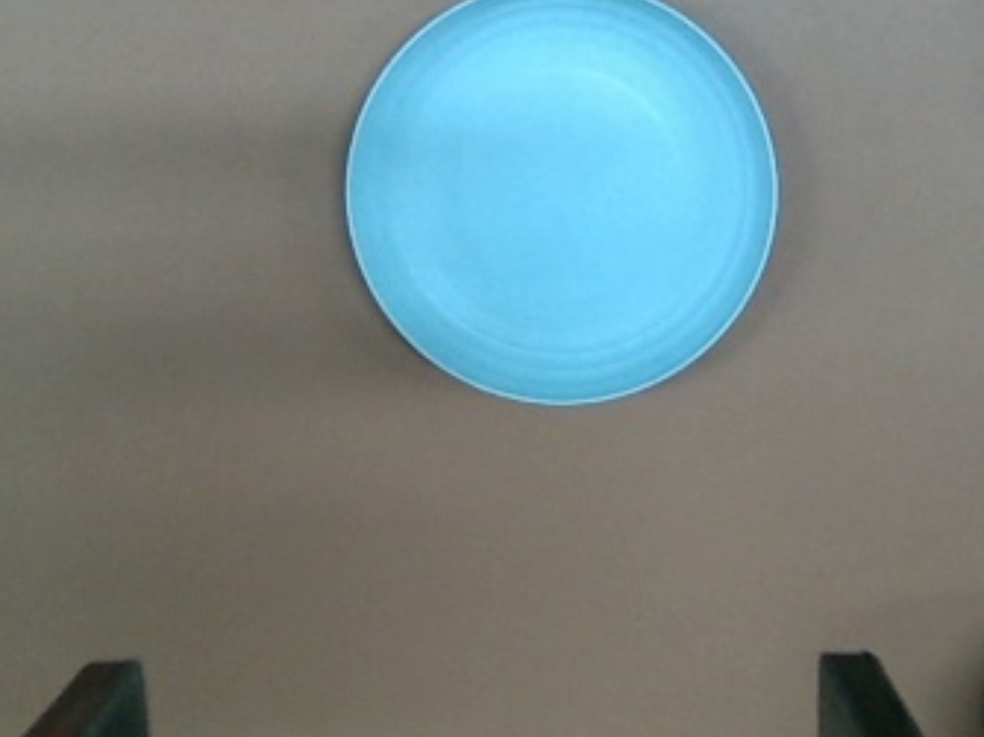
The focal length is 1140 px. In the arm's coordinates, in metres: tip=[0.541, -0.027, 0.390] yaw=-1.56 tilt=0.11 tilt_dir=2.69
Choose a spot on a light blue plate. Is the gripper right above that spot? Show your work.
Light blue plate: at (562, 192)
Spot straight below the gripper: (571, 207)
Offset right in the image ≈ -0.004 m
Offset up in the image ≈ 0.007 m
Image right, in the arm's axes = (cos(yaw), sin(yaw)) = (cos(-1.56), sin(-1.56)) = (0.011, -1.000)
Image up, in the arm's axes = (-sin(yaw), cos(yaw)) = (1.000, 0.011)
Move = offset right · image right + offset up · image up = -0.004 · (0.011, -1.000) + 0.007 · (1.000, 0.011) = (0.007, 0.004) m
Goal = tip + move = (0.541, -0.027) + (0.007, 0.004) = (0.548, -0.023) m
Distance to move = √(0.007² + 0.004²) = 0.008 m
Lined up (within 0.02 m)? 0.008 < 0.02, so yes
